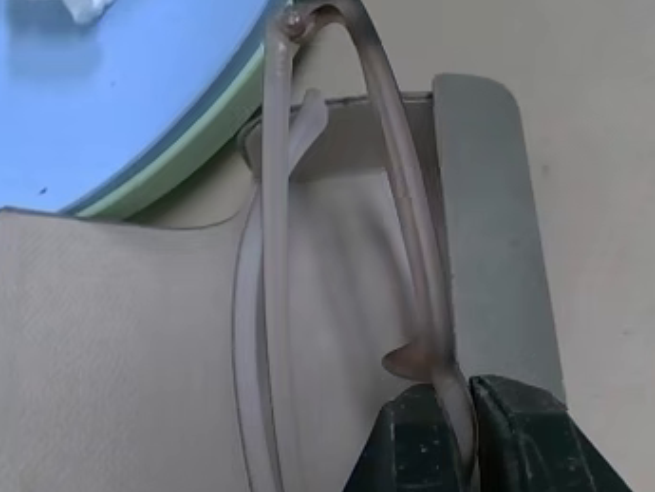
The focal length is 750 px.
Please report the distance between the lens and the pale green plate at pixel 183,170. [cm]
around 18.5 centimetres

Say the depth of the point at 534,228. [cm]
around 13.4 centimetres

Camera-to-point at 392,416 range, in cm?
around 8.4 centimetres

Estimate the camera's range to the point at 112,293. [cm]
around 15.6 centimetres

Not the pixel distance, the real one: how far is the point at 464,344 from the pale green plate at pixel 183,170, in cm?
around 9.5 centimetres

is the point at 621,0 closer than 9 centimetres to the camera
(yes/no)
no

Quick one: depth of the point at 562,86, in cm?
around 15.5 centimetres

